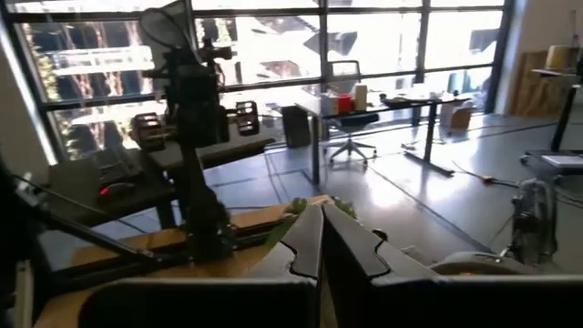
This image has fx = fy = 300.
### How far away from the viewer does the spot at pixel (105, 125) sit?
332cm.

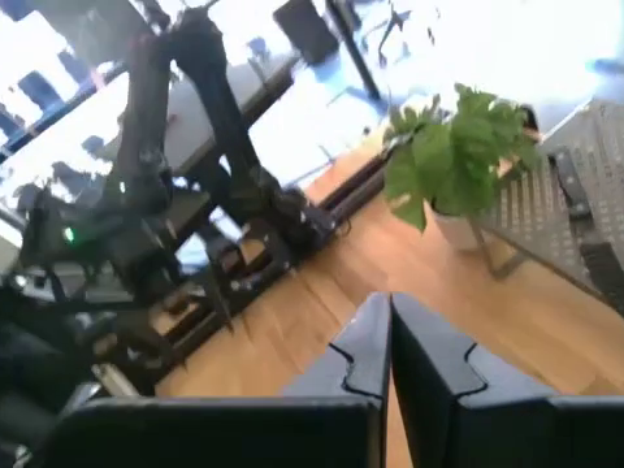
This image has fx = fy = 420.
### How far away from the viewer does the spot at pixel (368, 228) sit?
73cm.

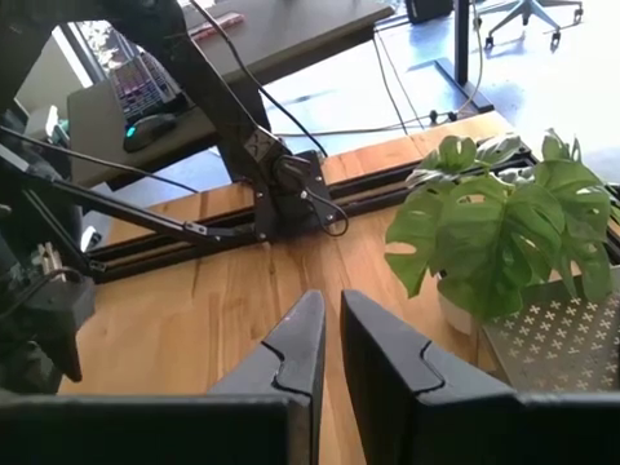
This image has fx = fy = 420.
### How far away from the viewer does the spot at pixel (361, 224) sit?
65cm.

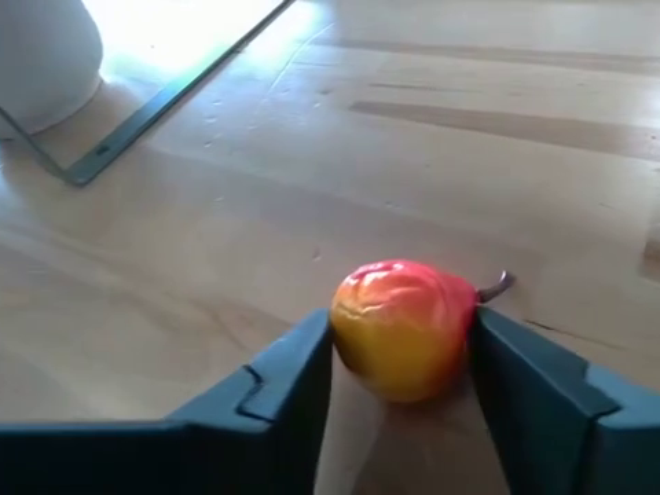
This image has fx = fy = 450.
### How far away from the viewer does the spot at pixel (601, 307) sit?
10cm.

